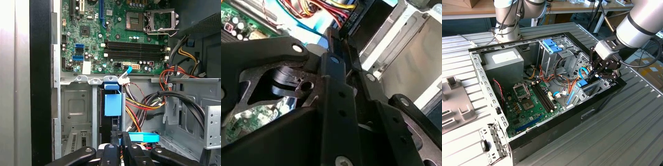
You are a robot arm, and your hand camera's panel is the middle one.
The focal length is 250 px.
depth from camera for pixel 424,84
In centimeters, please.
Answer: Roughly 18.9 cm from the viewpoint.
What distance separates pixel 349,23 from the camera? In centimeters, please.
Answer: The camera is 15.7 cm from pixel 349,23.
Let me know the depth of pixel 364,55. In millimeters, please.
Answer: It's about 167 mm away.
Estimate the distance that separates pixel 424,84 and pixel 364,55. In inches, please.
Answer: Estimated: 2.2 in.
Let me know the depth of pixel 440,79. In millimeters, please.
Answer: Roughly 155 mm from the viewpoint.
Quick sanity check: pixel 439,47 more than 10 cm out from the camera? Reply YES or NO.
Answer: YES
